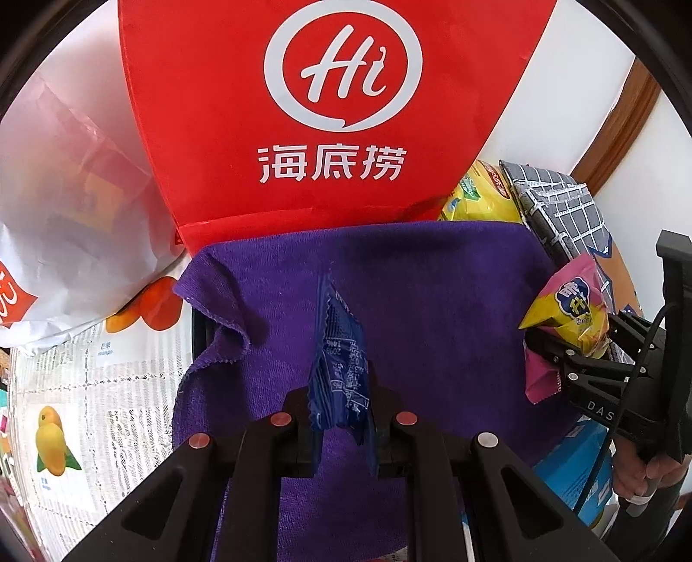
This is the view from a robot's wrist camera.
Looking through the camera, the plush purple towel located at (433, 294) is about 211 mm away.
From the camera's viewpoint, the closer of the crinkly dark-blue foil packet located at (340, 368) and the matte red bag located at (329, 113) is the crinkly dark-blue foil packet.
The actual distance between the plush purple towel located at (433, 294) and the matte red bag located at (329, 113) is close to 158 mm.
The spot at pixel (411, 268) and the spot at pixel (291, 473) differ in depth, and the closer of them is the spot at pixel (291, 473).
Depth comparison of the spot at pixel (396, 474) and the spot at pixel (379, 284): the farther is the spot at pixel (379, 284).
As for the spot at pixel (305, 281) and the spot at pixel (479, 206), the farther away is the spot at pixel (479, 206).
